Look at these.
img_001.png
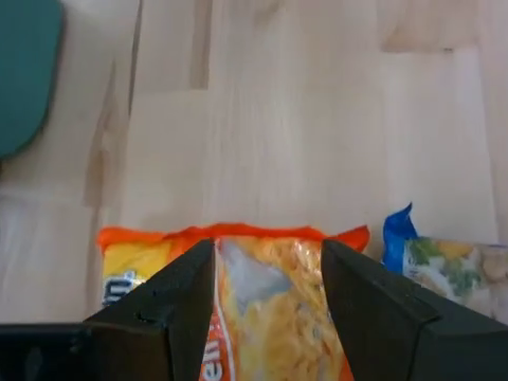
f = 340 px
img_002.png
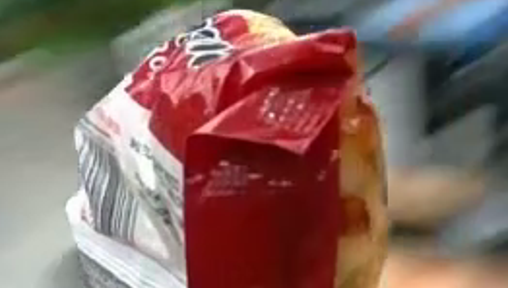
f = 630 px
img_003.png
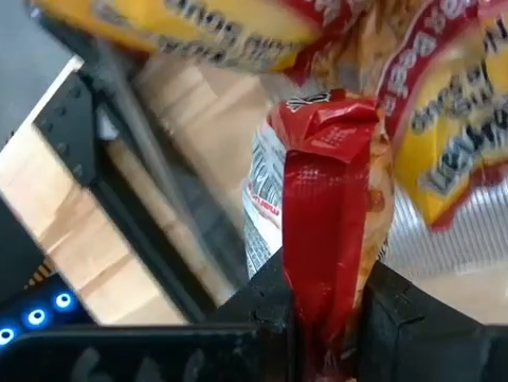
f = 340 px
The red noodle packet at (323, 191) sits 2.5 in from the camera.
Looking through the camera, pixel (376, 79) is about 5.9 in away.
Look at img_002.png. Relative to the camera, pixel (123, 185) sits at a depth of 4.6 in.
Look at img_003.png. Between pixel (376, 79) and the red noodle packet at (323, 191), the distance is 4.3 in.
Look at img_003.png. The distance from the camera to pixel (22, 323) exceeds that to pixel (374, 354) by 49.6 in.
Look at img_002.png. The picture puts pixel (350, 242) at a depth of 2.8 in.
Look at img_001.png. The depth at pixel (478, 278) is 4.7 in.
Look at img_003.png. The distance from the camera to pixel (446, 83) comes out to 5.3 in.
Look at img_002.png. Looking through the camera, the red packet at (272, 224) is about 2.6 in away.
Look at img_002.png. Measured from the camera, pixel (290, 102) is 2.7 in away.
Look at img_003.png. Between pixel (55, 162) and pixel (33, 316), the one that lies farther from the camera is pixel (33, 316).
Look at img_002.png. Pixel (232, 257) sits 2.6 in from the camera.
